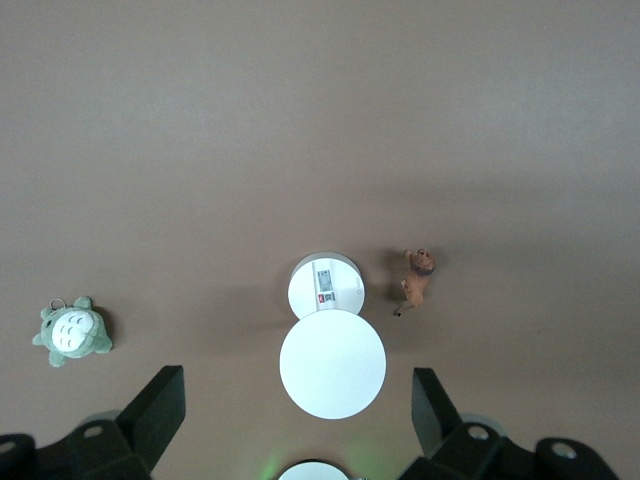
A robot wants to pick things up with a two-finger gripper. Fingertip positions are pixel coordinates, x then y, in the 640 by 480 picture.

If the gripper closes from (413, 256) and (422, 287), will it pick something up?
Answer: No

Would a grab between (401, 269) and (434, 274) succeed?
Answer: Yes

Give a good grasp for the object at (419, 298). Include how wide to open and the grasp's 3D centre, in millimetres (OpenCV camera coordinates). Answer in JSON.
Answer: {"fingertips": [[400, 273], [435, 279]], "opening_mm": 54, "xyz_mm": [142, 48, 581]}

